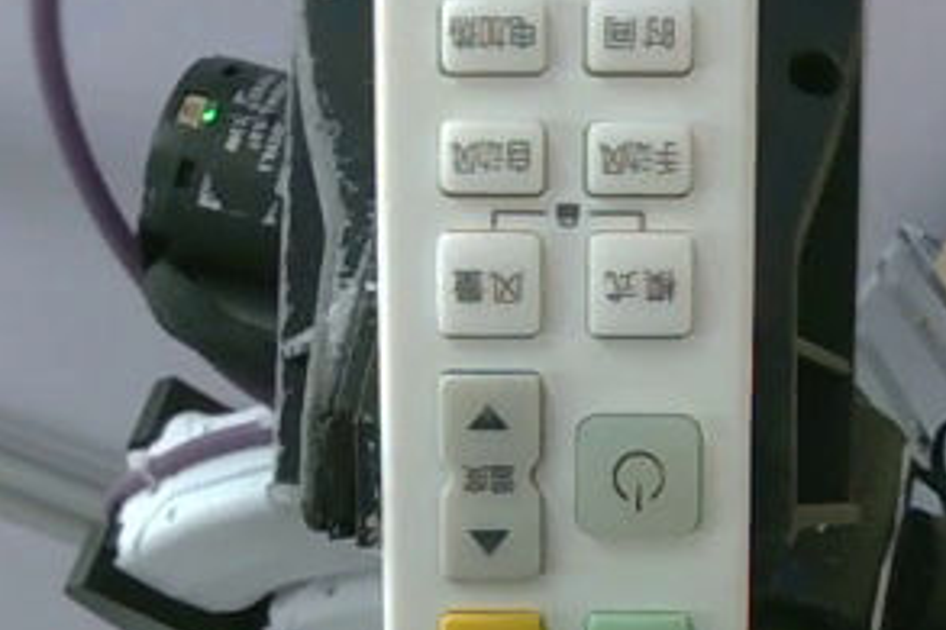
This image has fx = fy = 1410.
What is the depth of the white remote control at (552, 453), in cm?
13.2
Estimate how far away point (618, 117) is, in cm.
13.1
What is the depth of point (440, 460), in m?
0.133
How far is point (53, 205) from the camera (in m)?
0.651
